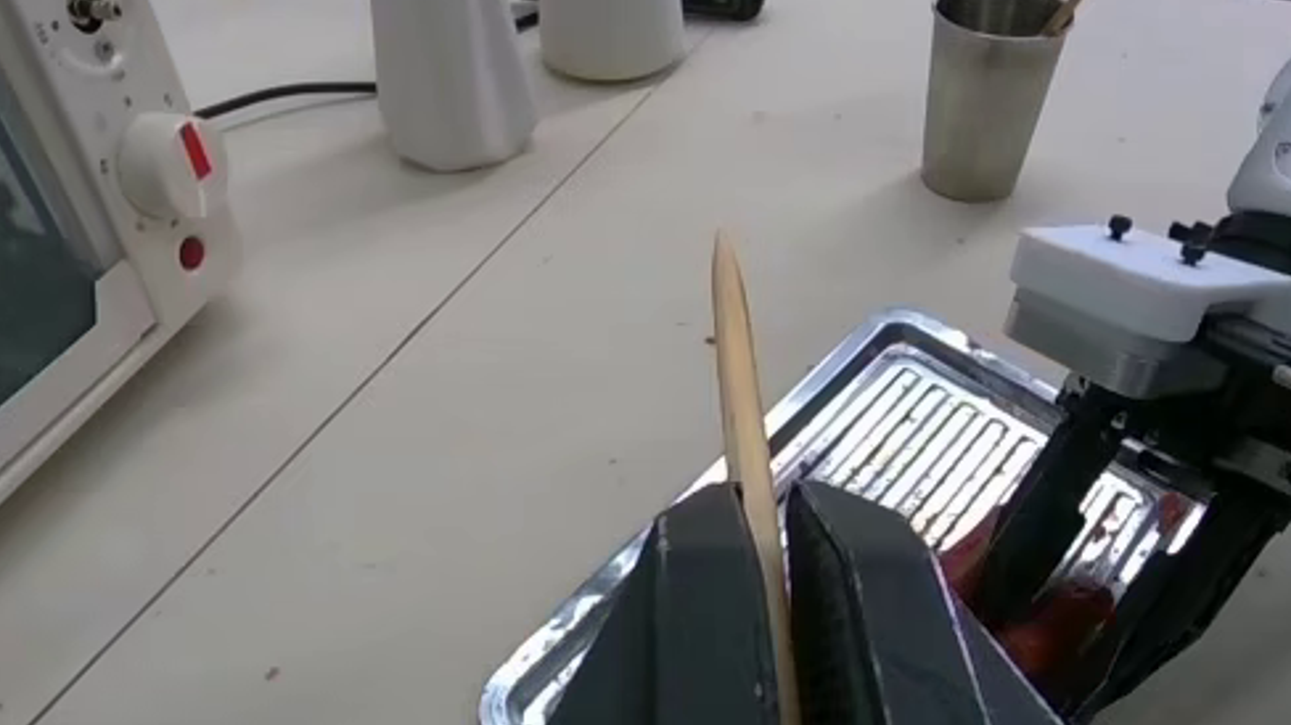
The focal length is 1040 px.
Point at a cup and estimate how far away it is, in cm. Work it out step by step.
Position in the image: (990, 64)
Edges: (930, 88), (1044, 97)
Span in pixels = √((1044 − 930)² + (97 − 88)²) = 114 px
Actual span ≈ 4.9 cm
Distance = focal length × actual span ÷ span in pixels = 1040 × 4.9 ÷ 114 = 44.7 cm
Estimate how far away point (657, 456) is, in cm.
37.3
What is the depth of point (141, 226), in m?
0.363
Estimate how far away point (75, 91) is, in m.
0.326
